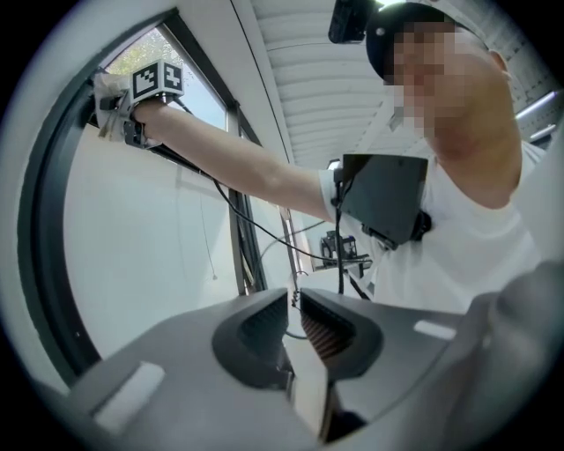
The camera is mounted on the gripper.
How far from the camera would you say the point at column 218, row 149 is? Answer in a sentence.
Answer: Relative to the camera, the point at column 218, row 149 sits at a depth of 0.6 feet.
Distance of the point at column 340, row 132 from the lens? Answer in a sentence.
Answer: The distance from the camera to the point at column 340, row 132 comes out to 6.2 feet.
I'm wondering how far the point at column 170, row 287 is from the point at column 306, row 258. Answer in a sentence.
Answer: Measured in 3D, the distance from the point at column 306, row 258 to the point at column 170, row 287 is 9.6 feet.
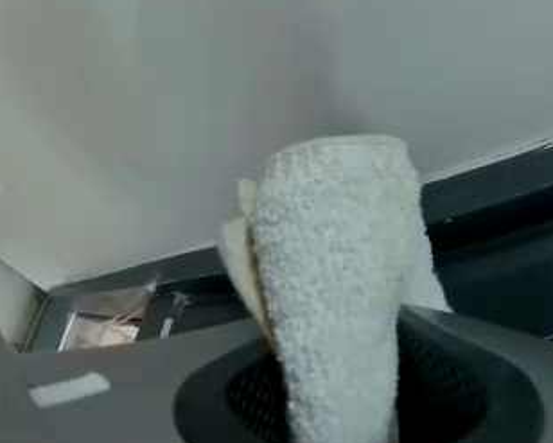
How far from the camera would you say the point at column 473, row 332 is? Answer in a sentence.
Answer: Relative to the camera, the point at column 473, row 332 sits at a depth of 0.2 feet.
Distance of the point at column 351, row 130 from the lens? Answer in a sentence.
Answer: The distance from the camera to the point at column 351, row 130 comes out to 0.4 feet.
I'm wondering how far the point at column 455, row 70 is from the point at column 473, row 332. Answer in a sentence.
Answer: Measured in 3D, the distance from the point at column 473, row 332 to the point at column 455, row 70 is 0.3 feet.
